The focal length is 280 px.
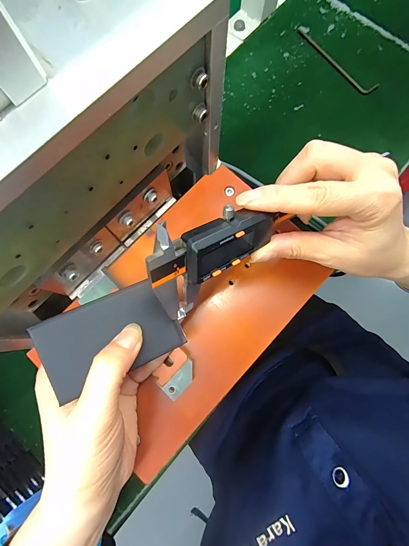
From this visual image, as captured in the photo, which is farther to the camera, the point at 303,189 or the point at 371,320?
the point at 371,320

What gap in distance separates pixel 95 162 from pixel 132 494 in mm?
337

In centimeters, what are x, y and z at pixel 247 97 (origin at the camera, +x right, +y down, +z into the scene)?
(6.1, -25.1, 39.8)

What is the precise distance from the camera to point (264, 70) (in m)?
0.406

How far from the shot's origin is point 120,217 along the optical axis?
0.670 feet

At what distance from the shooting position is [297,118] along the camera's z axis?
393mm

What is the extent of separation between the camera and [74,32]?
11.7cm

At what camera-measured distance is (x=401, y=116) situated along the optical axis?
389 mm

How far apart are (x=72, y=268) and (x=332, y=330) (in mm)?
425

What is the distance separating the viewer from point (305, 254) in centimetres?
18.0

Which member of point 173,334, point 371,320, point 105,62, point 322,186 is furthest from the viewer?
point 371,320

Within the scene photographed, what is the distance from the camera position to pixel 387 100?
1.288ft

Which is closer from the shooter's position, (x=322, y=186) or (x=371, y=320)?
(x=322, y=186)

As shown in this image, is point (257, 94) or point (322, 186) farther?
point (257, 94)

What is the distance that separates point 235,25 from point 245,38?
0.022 m

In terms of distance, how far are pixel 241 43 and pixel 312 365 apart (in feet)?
1.578

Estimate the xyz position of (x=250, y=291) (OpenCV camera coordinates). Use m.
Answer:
(0.039, 0.016, 0.234)

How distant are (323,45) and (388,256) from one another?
411 millimetres

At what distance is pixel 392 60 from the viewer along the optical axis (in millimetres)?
399

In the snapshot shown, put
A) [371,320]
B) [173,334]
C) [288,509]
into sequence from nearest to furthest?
1. [173,334]
2. [288,509]
3. [371,320]

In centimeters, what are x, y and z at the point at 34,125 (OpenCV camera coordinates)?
(-6.7, -5.8, 10.9)

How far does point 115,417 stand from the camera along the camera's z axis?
0.151 meters

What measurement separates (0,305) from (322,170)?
20.6 cm
